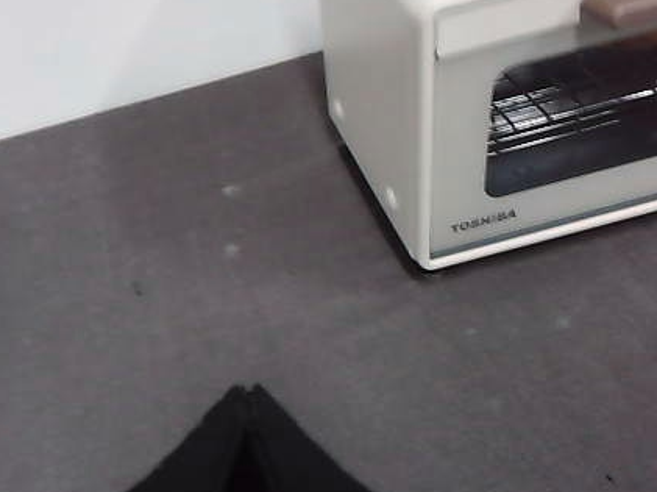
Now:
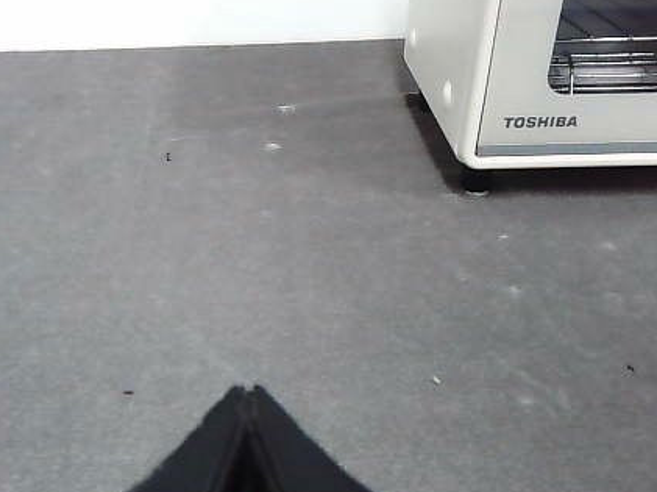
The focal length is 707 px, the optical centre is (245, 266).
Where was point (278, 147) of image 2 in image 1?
[238, 250]
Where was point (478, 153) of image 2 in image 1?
[432, 256]
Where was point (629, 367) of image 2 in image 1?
[608, 477]
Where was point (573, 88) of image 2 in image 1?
[507, 190]
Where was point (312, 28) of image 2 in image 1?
[224, 64]
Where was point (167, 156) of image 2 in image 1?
[136, 289]
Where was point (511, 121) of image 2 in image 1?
[456, 226]
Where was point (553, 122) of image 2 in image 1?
[494, 218]
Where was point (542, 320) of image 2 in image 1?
[526, 435]
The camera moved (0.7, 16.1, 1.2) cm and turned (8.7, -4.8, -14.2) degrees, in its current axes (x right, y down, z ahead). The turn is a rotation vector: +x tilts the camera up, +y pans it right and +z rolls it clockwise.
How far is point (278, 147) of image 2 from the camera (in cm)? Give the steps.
Same point in image 1: (238, 250)
Lens distortion: small
Corrected for the turn = (238, 250) rotated by (-8.7, 4.8, 14.2) degrees = (288, 363)
Disparity in y = 363 - 147 = 216 px
Pixels from centre = 363 - 266 = 97 px
Depth = (focal length * move down - pixels from centre * move ahead) / disparity = (707 * 16.1 - 97 * 1.2) / 216 = (11382.7 - 116.4) / 216 = 11266.3 / 216 = 52.2 cm
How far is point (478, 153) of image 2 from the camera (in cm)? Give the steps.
Same point in image 1: (432, 256)
Lens distortion: small
Corrected for the turn = (432, 256) rotated by (-8.7, 4.8, 14.2) degrees = (483, 420)
Disparity in y = 420 - 153 = 267 px
Pixels from centre = 420 - 266 = 154 px
Depth = (focal length * move down - pixels from centre * move ahead) / disparity = (707 * 16.1 - 154 * 1.2) / 267 = (11382.7 - 184.8) / 267 = 11197.9 / 267 = 41.9 cm
